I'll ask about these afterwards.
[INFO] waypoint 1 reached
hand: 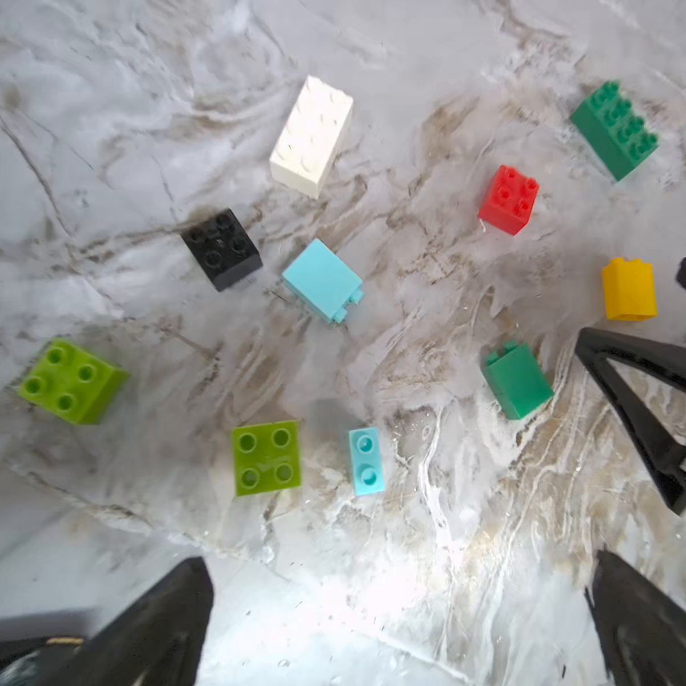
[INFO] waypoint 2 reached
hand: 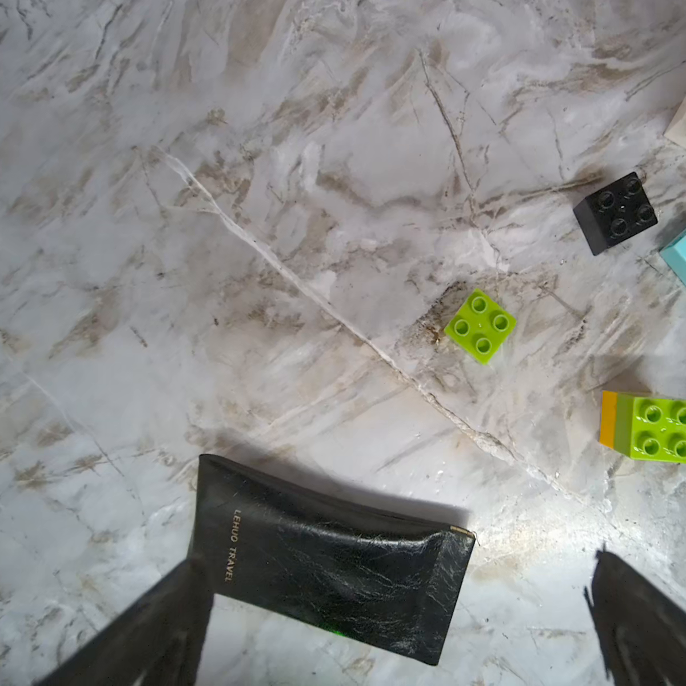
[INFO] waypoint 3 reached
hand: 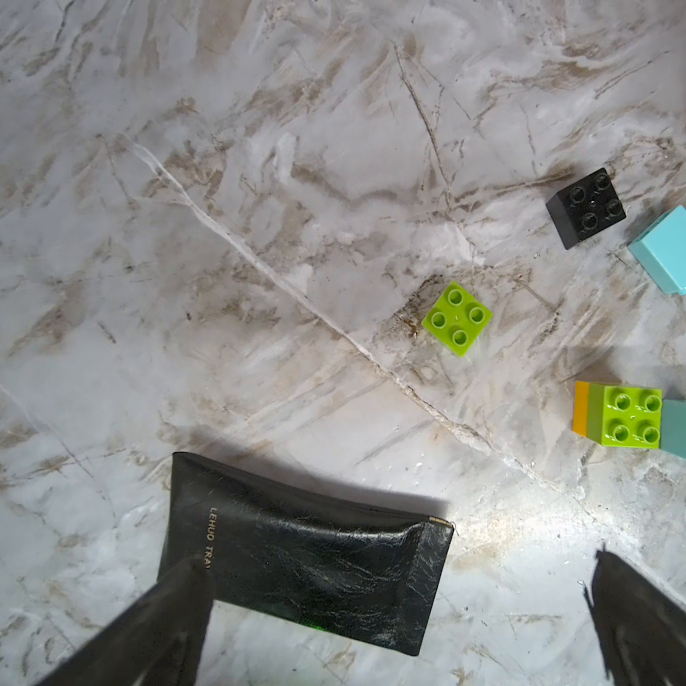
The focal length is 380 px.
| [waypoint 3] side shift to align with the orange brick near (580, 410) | 11.3 centimeters to the right. |
